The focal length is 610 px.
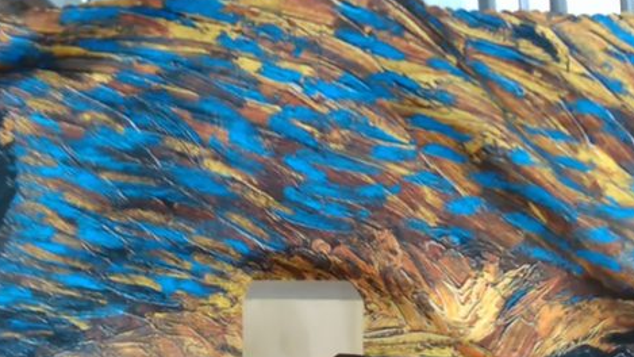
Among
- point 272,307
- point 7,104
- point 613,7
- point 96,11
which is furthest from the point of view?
point 613,7

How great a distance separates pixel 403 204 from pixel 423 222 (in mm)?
15

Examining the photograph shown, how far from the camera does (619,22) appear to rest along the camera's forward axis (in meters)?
0.36

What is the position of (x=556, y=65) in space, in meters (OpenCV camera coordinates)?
(0.133, -0.062, 0.354)

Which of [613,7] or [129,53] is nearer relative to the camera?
[129,53]

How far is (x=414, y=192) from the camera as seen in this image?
1.157 ft

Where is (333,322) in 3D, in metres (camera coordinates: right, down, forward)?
(0.008, 0.069, 0.291)

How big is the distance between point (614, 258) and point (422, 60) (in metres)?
0.15

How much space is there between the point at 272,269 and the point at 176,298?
0.06 m

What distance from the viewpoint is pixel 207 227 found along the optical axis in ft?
1.12

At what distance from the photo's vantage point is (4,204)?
337 millimetres

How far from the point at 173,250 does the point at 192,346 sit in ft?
0.18

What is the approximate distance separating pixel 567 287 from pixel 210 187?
0.699ft

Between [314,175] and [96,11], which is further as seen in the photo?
[314,175]

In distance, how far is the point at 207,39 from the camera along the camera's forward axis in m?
0.34

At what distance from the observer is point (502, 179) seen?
0.34 meters

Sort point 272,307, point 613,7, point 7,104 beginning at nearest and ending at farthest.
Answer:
point 272,307, point 7,104, point 613,7

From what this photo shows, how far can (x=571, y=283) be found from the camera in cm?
35.9

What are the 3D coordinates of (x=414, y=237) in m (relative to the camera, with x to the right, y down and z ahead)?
(0.056, 0.034, 0.352)

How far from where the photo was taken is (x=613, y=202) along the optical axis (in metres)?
0.36

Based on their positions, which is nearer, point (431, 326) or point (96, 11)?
point (96, 11)

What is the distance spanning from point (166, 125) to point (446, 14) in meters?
0.17

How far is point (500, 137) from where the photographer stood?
0.34m
